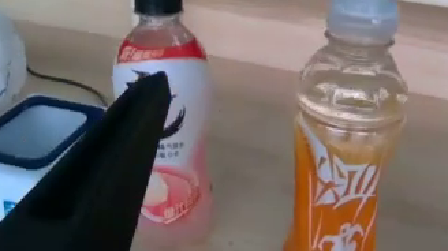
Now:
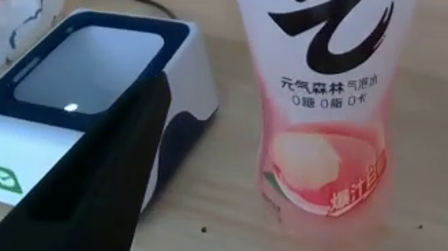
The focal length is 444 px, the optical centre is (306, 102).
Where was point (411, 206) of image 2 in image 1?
[228, 230]
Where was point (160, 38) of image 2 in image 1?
[84, 116]
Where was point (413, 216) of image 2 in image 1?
[227, 235]
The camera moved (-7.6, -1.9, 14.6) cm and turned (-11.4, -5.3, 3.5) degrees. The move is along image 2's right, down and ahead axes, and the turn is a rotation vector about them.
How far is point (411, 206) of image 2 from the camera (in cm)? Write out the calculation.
Match in image 1: (228, 230)
Lens distortion: small
With the camera's turn undone = (228, 230) rotated by (11.4, 5.3, -3.5) degrees = (277, 141)
Parallax in x = 277 - 411 = -134 px
Pixels from centre = 277 - 306 = -29 px
Depth = (focal length * move right - pixels from centre * move ahead) / parallax = (444 * (-7.6) - (-29) * 14.6) / (-134) = (-3374.4 - (-423.4)) / (-134) = -2951 / (-134) = 22.0 cm
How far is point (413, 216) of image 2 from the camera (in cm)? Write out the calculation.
Match in image 1: (227, 235)
Lens distortion: small
With the camera's turn undone = (227, 235) rotated by (11.4, 5.3, -3.5) degrees = (276, 145)
Parallax in x = 276 - 413 = -137 px
Pixels from centre = 276 - 306 = -30 px
Depth = (focal length * move right - pixels from centre * move ahead) / parallax = (444 * (-7.6) - (-30) * 14.6) / (-137) = (-3374.4 - (-438)) / (-137) = -2936.4 / (-137) = 21.4 cm
